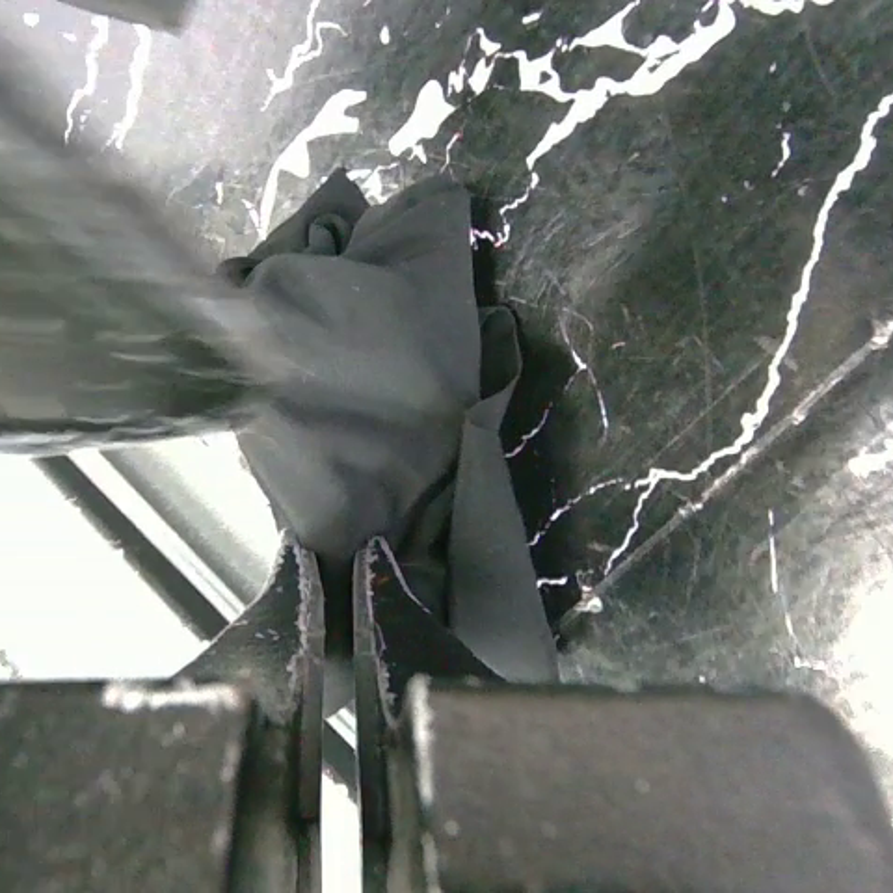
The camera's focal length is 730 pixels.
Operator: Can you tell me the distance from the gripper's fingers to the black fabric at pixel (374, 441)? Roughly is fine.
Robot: ~3 centimeters
